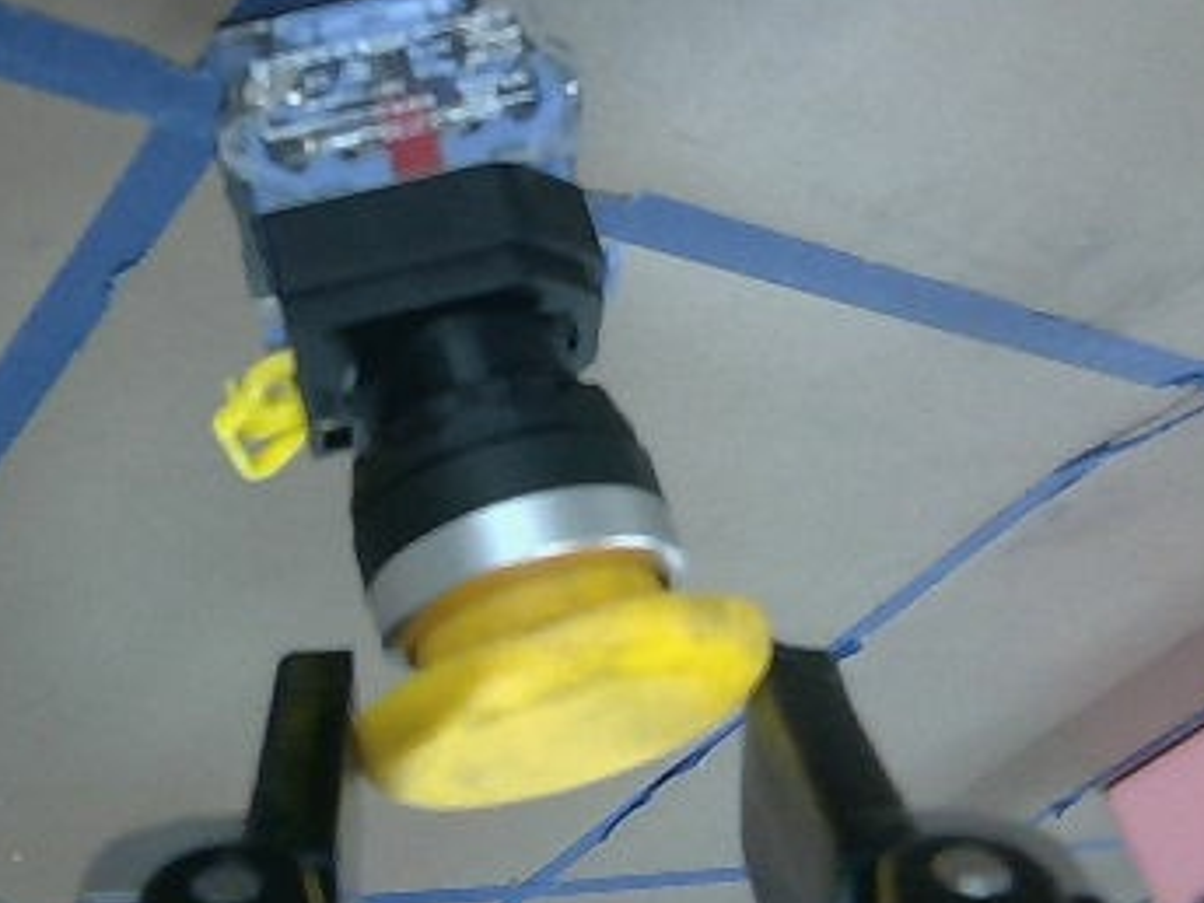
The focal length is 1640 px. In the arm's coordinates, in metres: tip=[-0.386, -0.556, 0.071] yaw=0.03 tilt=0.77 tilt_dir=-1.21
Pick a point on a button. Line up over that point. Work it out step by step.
Button: at (432, 278)
Going straight down, the gripper lands at: (555, 721)
Error right in the image: about -0.002 m
Error up in the image: about 0.035 m
Image right, in the arm's axes = (cos(yaw), sin(yaw)) = (cos(0.03), sin(0.03)) = (1.000, 0.030)
Image up, in the arm's axes = (-sin(yaw), cos(yaw)) = (-0.030, 1.000)
Move = error right * image right + error up * image up = -0.002 * (1.000, 0.030) + 0.035 * (-0.030, 1.000) = (-0.003, 0.035) m
New position = tip + move = (-0.386, -0.556) + (-0.003, 0.035) = (-0.389, -0.521) m
Distance to move = sqrt((-0.003)^2 + 0.035^2) = 0.035 m
Already lined up (within 0.02 m)? 0.035 >= 0.02, so no
